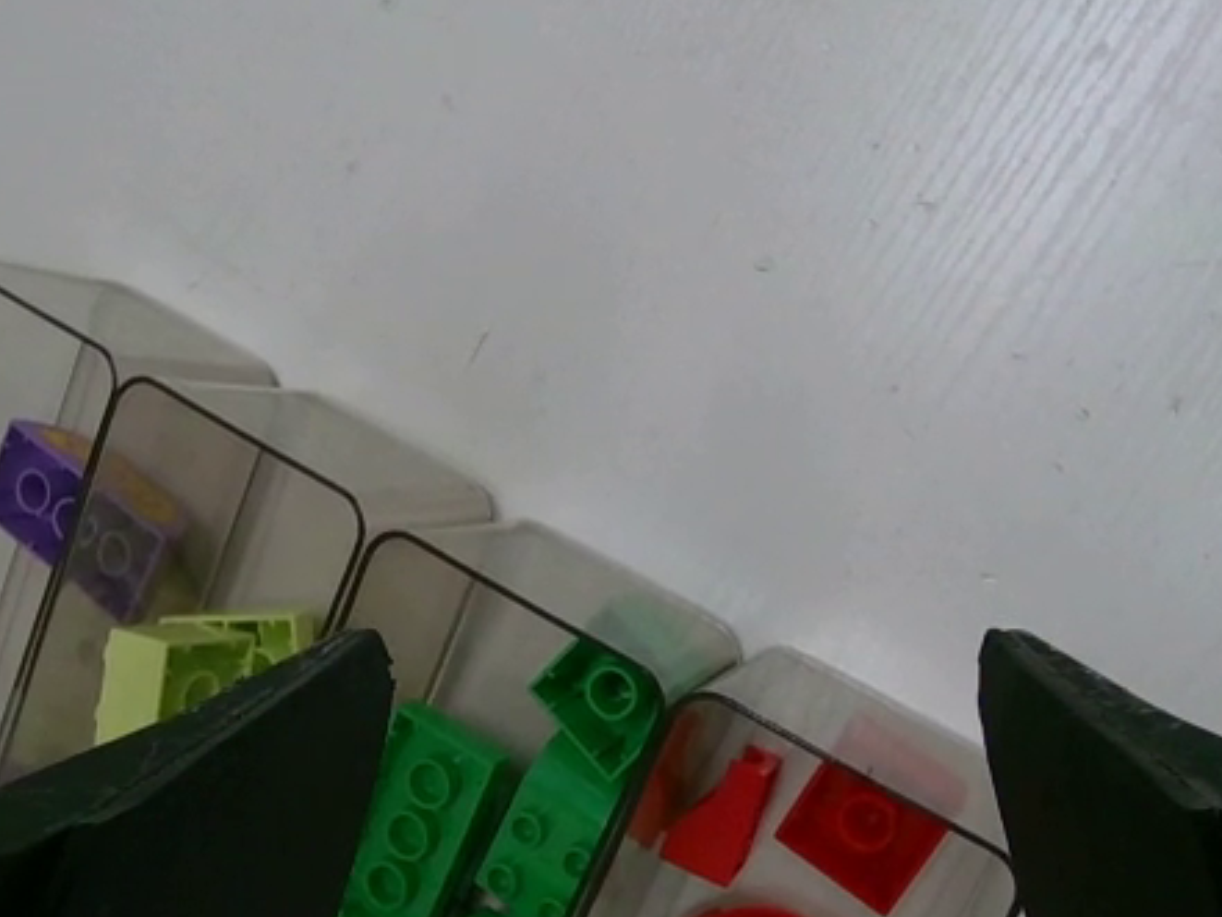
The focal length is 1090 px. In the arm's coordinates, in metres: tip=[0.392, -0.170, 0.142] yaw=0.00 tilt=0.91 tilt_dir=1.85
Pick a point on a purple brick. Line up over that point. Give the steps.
Purple brick: pixel (34, 480)
Where the gripper would land: (862, 589)
Gap right in the image ≈ -0.241 m
Gap up in the image ≈ 0.029 m
Image right, in the arm's axes = (cos(yaw), sin(yaw)) = (cos(0.00), sin(0.00)) = (1.000, 0.000)
Image up, in the arm's axes = (-sin(yaw), cos(yaw)) = (0.000, 1.000)
Move = gap right × image right + gap up × image up = -0.241 × (1.000, 0.000) + 0.029 × (0.000, 1.000) = (-0.241, 0.029) m
Target = tip + move = (0.392, -0.170) + (-0.241, 0.029) = (0.151, -0.141) m
Distance to move = √((-0.241)² + 0.029²) = 0.243 m
Lined up already (within 0.02 m)? 0.243 ≥ 0.02, so no
